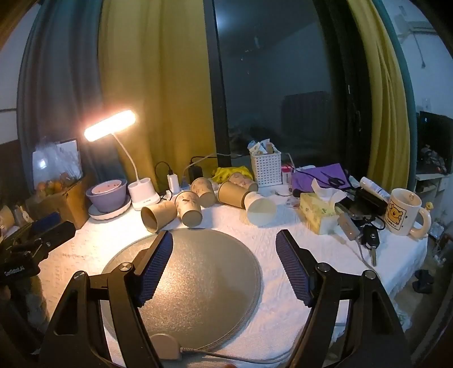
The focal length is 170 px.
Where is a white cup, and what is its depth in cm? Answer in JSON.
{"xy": [260, 209], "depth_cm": 39.3}
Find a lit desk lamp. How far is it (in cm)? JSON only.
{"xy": [110, 126], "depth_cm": 37.8}
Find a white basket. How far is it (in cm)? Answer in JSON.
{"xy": [266, 167], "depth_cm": 58.6}
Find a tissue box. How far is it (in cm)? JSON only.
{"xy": [318, 211], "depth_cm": 33.8}
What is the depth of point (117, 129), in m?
0.399
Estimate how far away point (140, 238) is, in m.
0.388
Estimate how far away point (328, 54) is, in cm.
76.0
